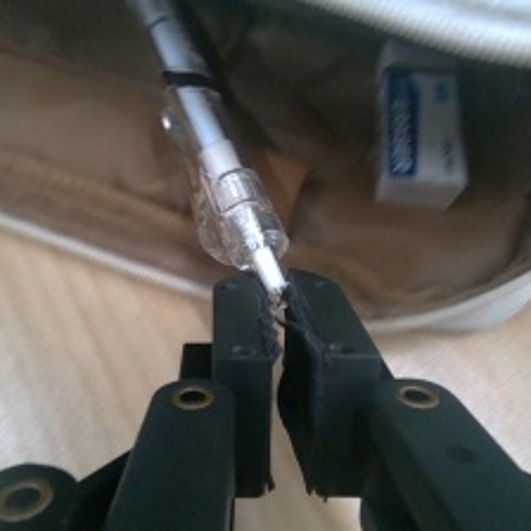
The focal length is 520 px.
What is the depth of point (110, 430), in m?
0.119
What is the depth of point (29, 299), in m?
0.133
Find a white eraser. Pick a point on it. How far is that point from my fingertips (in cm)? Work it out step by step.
Where the fingertips would meet: pixel (267, 323), depth ≈ 11.2 cm
White eraser: pixel (425, 171), depth ≈ 11.4 cm
Ahead = object depth − fingertip depth = 11.4 − 11.2 = 0.2 cm
Right of the fingertips ≈ 3.5 cm
Down from the fingertips ≈ -3.3 cm
Total distance = √(ahead² + right² + down²) = √(0.2² + 3.5² + (-3.3)²) = 4.8 cm
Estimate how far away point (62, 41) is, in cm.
15.1
